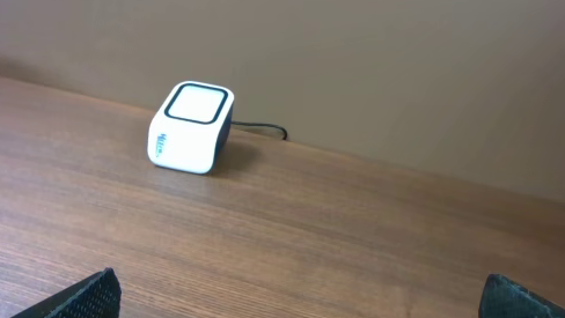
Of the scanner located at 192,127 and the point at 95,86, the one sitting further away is the point at 95,86.
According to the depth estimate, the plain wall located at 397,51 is 55 centimeters from the camera.
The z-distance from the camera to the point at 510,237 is 47 centimeters.
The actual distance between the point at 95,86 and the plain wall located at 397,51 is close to 53 centimeters.
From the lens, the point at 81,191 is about 43 centimeters away.
